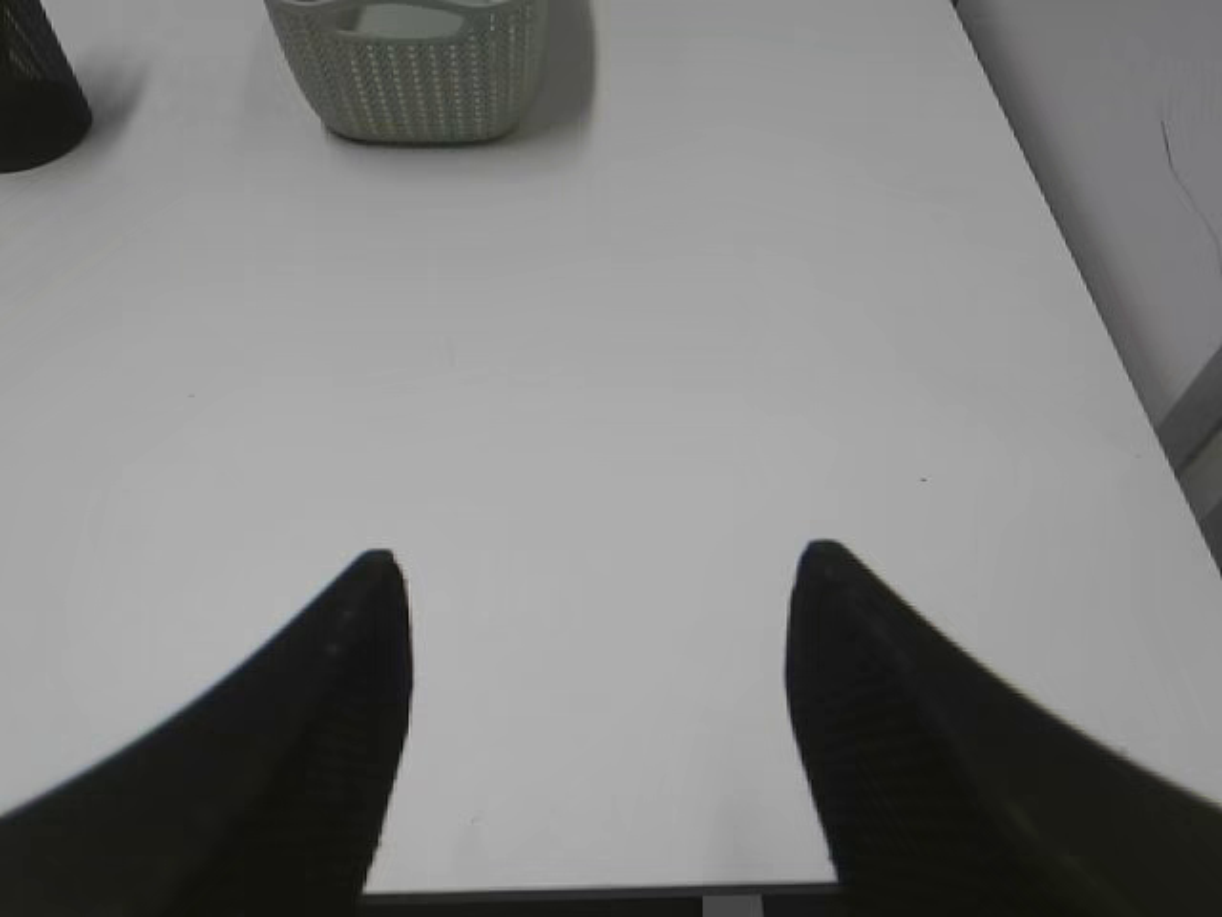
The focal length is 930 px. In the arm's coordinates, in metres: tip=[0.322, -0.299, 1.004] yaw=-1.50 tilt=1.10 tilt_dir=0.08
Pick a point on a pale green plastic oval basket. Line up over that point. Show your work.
Pale green plastic oval basket: at (411, 86)
Where the gripper would land: below the picture
Gap right in the picture ≈ -0.097 m
Gap up in the picture ≈ 0.399 m
Picture right, in the arm's axes = (cos(yaw), sin(yaw)) = (cos(-1.50), sin(-1.50)) = (0.071, -0.997)
Picture up, in the arm's axes = (-sin(yaw), cos(yaw)) = (0.997, 0.071)
Move = gap right × picture right + gap up × picture up = -0.097 × (0.071, -0.997) + 0.399 × (0.997, 0.071) = (0.391, 0.125) m
Target = tip + move = (0.322, -0.299) + (0.391, 0.125) = (0.713, -0.174) m
Length of the move = √(0.391² + 0.125²) = 0.410 m
Lined up before the move (within 0.02 m)? 0.410 ≥ 0.02, so no
